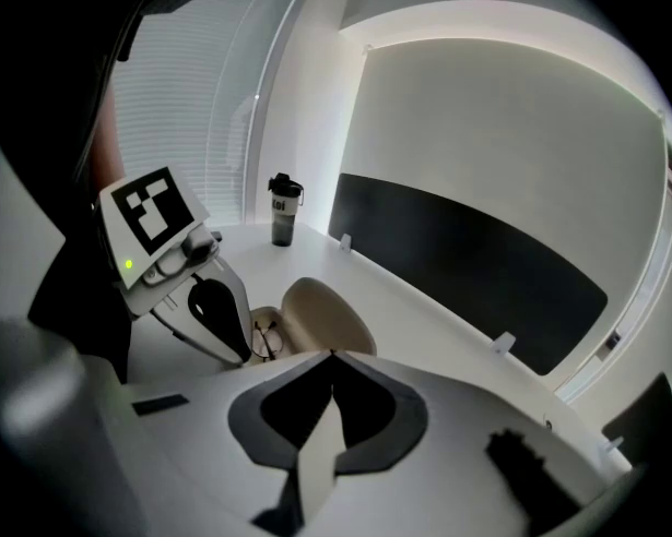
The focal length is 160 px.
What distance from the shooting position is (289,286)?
1.135 feet

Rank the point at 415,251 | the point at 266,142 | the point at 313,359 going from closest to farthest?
the point at 313,359
the point at 415,251
the point at 266,142

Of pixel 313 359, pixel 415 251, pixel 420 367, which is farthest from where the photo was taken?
pixel 415 251

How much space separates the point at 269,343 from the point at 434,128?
29.30 inches

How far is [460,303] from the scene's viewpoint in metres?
0.335

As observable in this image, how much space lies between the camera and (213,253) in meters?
0.146

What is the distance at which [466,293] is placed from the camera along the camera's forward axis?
321 millimetres

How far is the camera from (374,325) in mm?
300

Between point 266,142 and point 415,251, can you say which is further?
point 266,142

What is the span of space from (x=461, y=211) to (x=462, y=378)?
0.331m

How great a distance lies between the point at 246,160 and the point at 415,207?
2.034ft

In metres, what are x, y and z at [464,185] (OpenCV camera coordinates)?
(0.397, -0.258, 0.399)

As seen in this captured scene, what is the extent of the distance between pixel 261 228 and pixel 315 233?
214 millimetres

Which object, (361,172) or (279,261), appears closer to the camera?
(279,261)

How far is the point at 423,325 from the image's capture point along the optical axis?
32.2cm

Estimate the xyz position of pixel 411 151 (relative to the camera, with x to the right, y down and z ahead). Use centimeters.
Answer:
(26.8, -41.9, 48.4)

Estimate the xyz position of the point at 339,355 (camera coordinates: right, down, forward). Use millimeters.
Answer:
(2, 57, 101)

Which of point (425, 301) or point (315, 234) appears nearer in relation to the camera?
point (425, 301)

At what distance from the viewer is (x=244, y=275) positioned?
0.342m

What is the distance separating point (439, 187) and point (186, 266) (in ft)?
2.094

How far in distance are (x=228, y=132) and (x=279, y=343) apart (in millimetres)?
702

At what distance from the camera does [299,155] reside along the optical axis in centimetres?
62.2

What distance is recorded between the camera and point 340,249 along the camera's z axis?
1.885 feet
